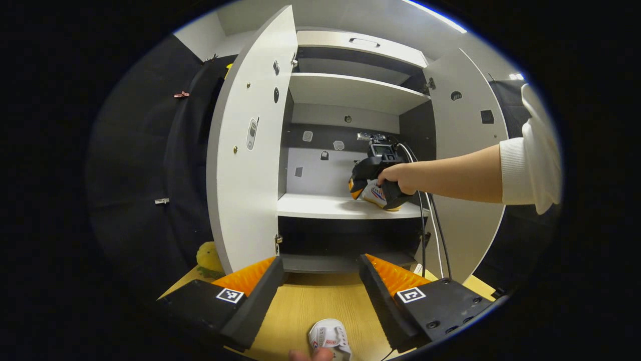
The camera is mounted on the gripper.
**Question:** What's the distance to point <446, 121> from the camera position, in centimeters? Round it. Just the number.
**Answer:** 33

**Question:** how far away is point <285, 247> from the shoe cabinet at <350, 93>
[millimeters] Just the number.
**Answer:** 675

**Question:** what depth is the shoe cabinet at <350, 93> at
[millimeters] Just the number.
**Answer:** 494

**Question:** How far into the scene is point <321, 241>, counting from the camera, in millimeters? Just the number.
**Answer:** 582

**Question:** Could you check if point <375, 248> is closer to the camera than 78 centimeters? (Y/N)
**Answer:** Y

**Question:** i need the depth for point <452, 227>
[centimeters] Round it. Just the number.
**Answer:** 30

